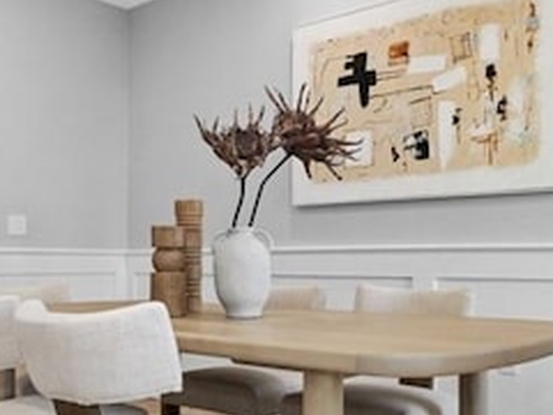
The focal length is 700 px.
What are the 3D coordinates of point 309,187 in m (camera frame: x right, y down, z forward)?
(0.17, -0.10, 3.74)

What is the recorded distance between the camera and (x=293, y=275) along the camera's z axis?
150 inches

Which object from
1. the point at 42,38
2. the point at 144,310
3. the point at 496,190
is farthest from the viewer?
the point at 42,38

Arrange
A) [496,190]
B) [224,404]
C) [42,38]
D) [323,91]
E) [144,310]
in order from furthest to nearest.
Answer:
[42,38]
[323,91]
[496,190]
[224,404]
[144,310]

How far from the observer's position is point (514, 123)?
3008 millimetres

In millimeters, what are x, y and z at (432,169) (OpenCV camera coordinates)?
(709, -167, 3258)

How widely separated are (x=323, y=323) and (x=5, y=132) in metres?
2.94

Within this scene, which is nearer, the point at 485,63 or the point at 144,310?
the point at 144,310

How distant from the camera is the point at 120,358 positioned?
1.32 metres

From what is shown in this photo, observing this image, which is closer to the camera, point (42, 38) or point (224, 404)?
point (224, 404)

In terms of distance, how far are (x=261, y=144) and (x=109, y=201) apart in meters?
2.88

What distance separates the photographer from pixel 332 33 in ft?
12.0

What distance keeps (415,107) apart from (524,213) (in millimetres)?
701

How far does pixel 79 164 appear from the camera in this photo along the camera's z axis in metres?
4.50

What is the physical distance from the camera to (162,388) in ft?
4.52

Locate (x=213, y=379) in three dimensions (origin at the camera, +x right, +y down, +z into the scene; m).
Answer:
(-0.22, 0.60, 2.40)

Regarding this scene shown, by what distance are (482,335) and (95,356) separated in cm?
86

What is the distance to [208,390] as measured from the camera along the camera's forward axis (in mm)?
2366

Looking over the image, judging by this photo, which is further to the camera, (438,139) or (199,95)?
(199,95)

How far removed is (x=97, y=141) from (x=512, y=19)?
106 inches

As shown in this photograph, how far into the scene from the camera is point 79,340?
1.31 m

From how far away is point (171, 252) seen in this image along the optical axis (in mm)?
2163

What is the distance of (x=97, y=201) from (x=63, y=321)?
3.37 metres
